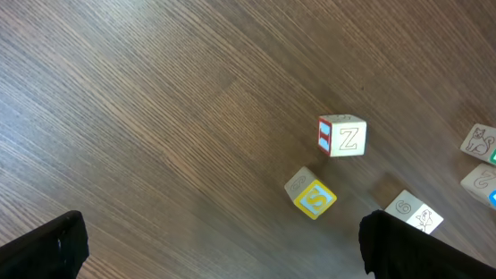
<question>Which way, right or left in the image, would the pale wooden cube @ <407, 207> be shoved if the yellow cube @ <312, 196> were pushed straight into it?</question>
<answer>Right.</answer>
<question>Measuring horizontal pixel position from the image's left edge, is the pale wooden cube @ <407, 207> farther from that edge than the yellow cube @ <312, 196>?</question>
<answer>Yes.</answer>
